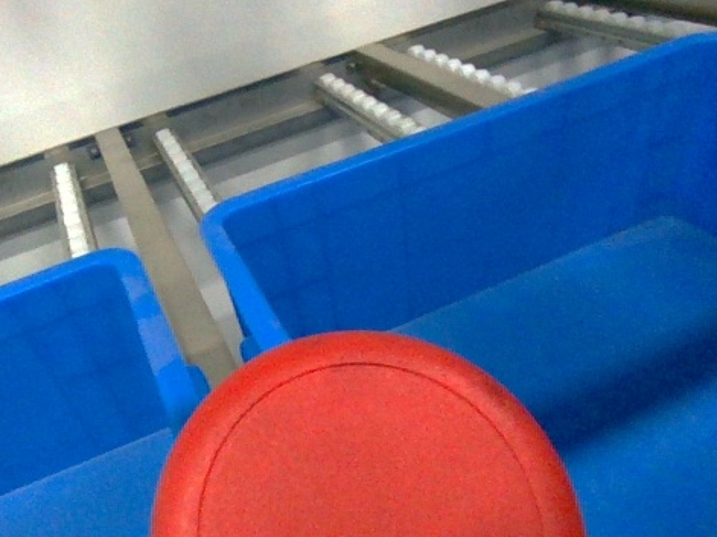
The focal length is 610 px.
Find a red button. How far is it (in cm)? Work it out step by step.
Location: (367, 501)
Opposite edges: (157, 495), (574, 495)
Span in pixels = 574 - 157 = 417 px
Real span ~ 4.8 cm
Distance from the camera = focal length * real span / span in pixels = 610 * 4.8 / 417 = 7.0 cm
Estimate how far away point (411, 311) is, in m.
0.492
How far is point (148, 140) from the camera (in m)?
0.974
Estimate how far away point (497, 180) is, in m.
0.449
